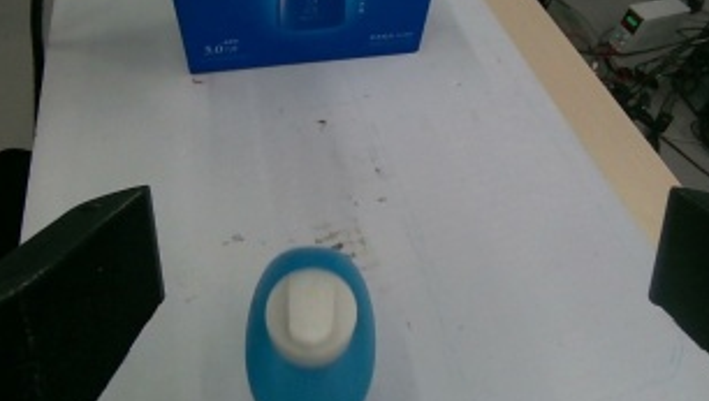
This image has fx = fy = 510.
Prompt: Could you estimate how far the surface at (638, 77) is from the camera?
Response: around 1.560 meters

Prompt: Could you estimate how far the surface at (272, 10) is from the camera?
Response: around 0.463 meters

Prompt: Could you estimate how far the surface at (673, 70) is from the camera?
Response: around 1.565 meters

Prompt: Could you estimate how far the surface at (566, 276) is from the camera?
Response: around 0.410 meters

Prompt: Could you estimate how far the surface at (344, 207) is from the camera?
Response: around 0.432 meters

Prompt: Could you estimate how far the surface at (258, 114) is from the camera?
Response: around 0.483 meters

